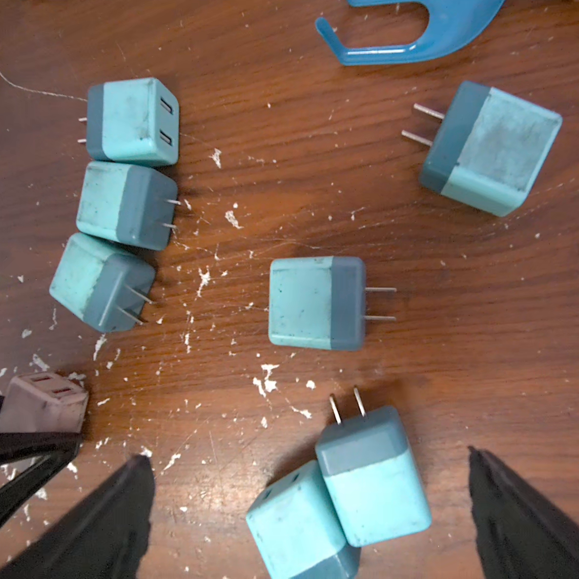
Q1. Should you shift left or right to be lined up with the teal plug located at (101, 282)?
A1. Left

Q2. Would moving the gripper 4.6 centimetres in its pointing direction leave it still before the teal plug located at (101, 282)?
A2. Yes

